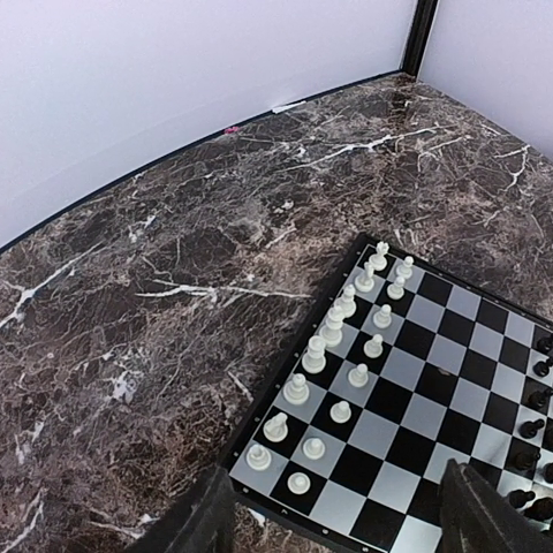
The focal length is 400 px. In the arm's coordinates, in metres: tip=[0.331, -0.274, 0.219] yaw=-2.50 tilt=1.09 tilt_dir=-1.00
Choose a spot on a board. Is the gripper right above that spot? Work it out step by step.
Board: at (449, 386)
Going straight down, the gripper lands at: (298, 522)
Gap right in the image ≈ 0.124 m
Gap up in the image ≈ 0.109 m
Image right, in the arm's axes = (cos(yaw), sin(yaw)) = (cos(-2.50), sin(-2.50)) = (-0.801, -0.598)
Image up, in the arm's axes = (-sin(yaw), cos(yaw)) = (0.598, -0.801)
Move = gap right × image right + gap up × image up = 0.124 × (-0.801, -0.598) + 0.109 × (0.598, -0.801) = (-0.034, -0.161) m
Goal = tip + move = (0.331, -0.274) + (-0.034, -0.161) = (0.297, -0.435) m
Length of the move = √((-0.034)² + (-0.161)²) = 0.165 m
Lined up (within 0.02 m)? 0.165 ≥ 0.02, so no
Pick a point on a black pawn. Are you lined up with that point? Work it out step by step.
Black pawn: at (529, 495)
Going straight down, the gripper lands at: (298, 522)
Gap right in the image ≈ 0.181 m
Gap up in the image ≈ 0.007 m
Image right, in the arm's axes = (cos(yaw), sin(yaw)) = (cos(-2.50), sin(-2.50)) = (-0.801, -0.598)
Image up, in the arm's axes = (-sin(yaw), cos(yaw)) = (0.598, -0.801)
Move = gap right × image right + gap up × image up = 0.181 × (-0.801, -0.598) + 0.007 × (0.598, -0.801) = (-0.141, -0.114) m
Goal = tip + move = (0.331, -0.274) + (-0.141, -0.114) = (0.190, -0.388) m
Length of the move = √((-0.141)² + (-0.114)²) = 0.181 m
Lined up (within 0.02 m)? 0.181 ≥ 0.02, so no
